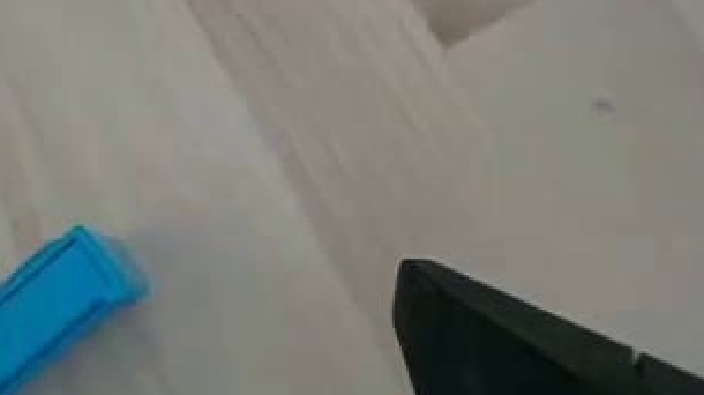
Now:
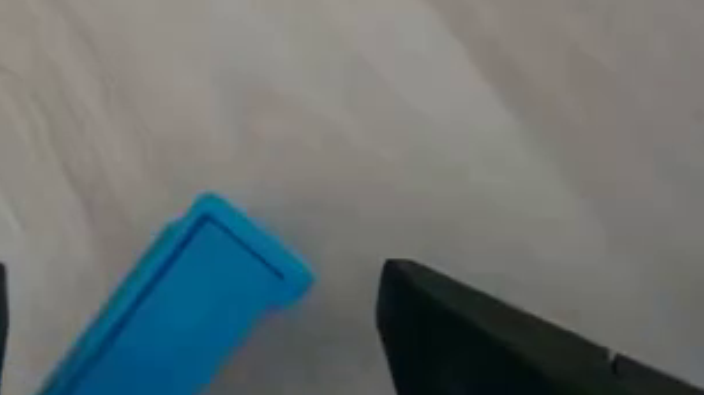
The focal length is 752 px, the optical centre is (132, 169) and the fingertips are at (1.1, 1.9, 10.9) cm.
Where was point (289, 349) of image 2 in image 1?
[133, 335]
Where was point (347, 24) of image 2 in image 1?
[202, 125]
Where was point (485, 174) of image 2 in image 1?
[273, 232]
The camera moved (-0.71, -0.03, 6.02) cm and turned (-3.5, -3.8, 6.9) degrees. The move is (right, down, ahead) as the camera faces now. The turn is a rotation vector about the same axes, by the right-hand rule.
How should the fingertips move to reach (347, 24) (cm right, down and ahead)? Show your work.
Match in image 1: (202, 125)
Lens distortion: small
Corrected for the turn = (202, 125) rotated by (3.5, 3.8, -6.9) degrees = (244, 67)
Disparity in x = 244 − 347 = -103 px
Pixels from centre = 244 − 132 = 112 px
Depth = (focal length × move right − pixels from centre × move ahead) / disparity = (752 × (-0.71) − 112 × 6.02) / (-103) = (-533.92 − 674.24) / (-103) = -1208.16 / (-103) = 11.7 cm
Right of the camera = (x − centre x) × depth / focal length = (347 − 132) × 11.7 / 752 = 3.3 cm
Down from the camera = (y − centre y) × depth / focal length = (24 − 169) × 11.7 / 752 = -2.3 cm
Offset = (right, down, depth) − fingertips = (3.3, -2.3, 11.7) − (1.1, 1.9, 10.9) = (2.2, -4.2, 0.8) cm
Would the fingertips close on that exact spot? no
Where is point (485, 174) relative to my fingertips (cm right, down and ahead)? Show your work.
Match in image 1: (273, 232)
Lens distortion: small
Corrected for the turn = (273, 232) rotated by (3.5, 3.8, -6.9) degrees = (329, 166)
Disparity in x = 329 − 485 = -156 px
Pixels from centre = 329 − 132 = 197 px
Depth = (focal length × move right − pixels from centre × move ahead) / disparity = (752 × (-0.71) − 197 × 6.02) / (-156) = (-533.92 − 1185.94) / (-156) = -1719.86 / (-156) = 11.0 cm
Right of the camera = (x − centre x) × depth / focal length = (485 − 132) × 11.0 / 752 = 5.2 cm
Down from the camera = (y − centre y) × depth / focal length = (174 − 169) × 11.0 / 752 = 0.1 cm
Offset = (right, down, depth) − fingertips = (5.2, 0.1, 11.0) − (1.1, 1.9, 10.9) = (4.1, -1.8, 0.1) cm
Would the fingertips close on that exact spot? maybe
